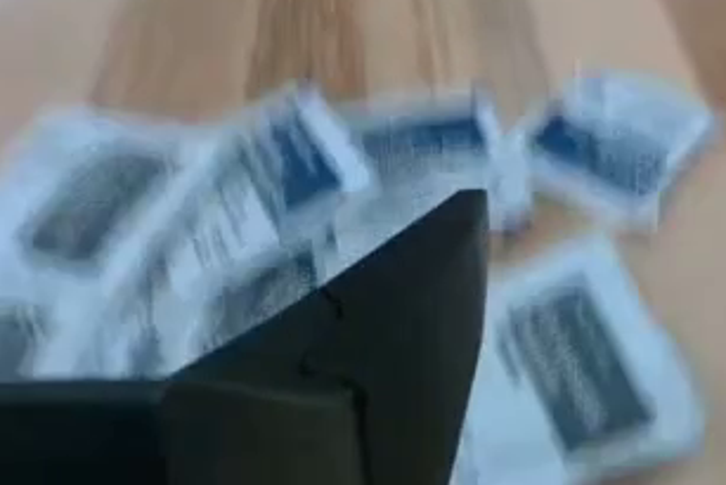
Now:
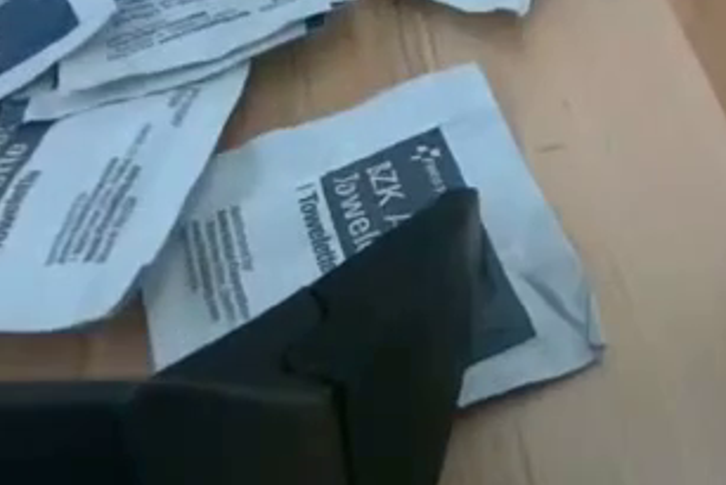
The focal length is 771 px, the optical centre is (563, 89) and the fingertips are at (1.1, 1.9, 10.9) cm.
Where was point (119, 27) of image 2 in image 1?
[369, 196]
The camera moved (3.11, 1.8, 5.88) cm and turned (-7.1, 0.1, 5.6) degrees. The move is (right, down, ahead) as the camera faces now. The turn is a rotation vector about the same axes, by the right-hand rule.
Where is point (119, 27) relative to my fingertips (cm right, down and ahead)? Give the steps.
Same point in image 1: (369, 196)
Lens distortion: small
With the camera's turn undone = (369, 196) rotated by (7.1, -0.1, -5.6) degrees = (376, 118)
Shift in x = 376 - 119 = 257 px
Pixels from centre = 376 - 563 = -187 px
Depth = (focal length * move right - pixels from centre * move ahead) / shift = (771 * 3.11 - (-187) * 5.88) / 257 = (2397.81 - (-1099.56)) / 257 = 3497.37 / 257 = 13.6 cm
Right of the camera = (x - centre x) * depth / focal length = (119 - 563) * 13.6 / 771 = -7.8 cm
Down from the camera = (y - centre y) * depth / focal length = (27 - 89) * 13.6 / 771 = -1.1 cm
From the fingertips = (right, down, depth) - fingertips = (-7.8, -1.1, 13.6) - (1.1, 1.9, 10.9) = (-8.9, -3.0, 2.7) cm
Would closing now pinch that exact spot? no
